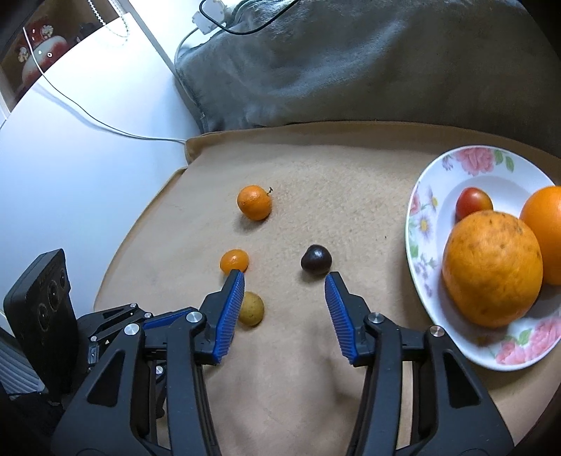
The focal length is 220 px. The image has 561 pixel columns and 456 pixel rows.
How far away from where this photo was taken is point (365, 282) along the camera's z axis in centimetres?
14.4

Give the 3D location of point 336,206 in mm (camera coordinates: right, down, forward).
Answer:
(49, -14, 195)

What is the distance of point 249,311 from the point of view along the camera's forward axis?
0.151 m

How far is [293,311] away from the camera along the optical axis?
154 mm

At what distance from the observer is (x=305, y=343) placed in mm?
135

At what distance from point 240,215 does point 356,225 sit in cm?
13.2

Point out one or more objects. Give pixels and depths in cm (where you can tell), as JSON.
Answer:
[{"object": "cable", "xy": [105, 124]}, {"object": "dark plum", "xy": [315, 259], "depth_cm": 15.6}, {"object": "red tomato", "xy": [474, 202]}, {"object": "flowered plate", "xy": [425, 224], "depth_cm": 12.6}]

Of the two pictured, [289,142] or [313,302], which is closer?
[313,302]

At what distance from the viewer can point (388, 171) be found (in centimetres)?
19.0

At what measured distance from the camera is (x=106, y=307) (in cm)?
25.7

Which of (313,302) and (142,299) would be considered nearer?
(313,302)

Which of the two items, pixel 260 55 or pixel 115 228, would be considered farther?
pixel 115 228

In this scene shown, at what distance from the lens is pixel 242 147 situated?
0.338m

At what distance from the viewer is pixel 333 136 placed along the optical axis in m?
0.254

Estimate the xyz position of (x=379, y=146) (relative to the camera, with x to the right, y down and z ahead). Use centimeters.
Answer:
(10.8, -8.4, 21.2)

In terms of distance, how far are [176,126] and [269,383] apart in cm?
44.4

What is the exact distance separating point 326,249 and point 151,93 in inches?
16.30

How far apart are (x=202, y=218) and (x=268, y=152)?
0.131m
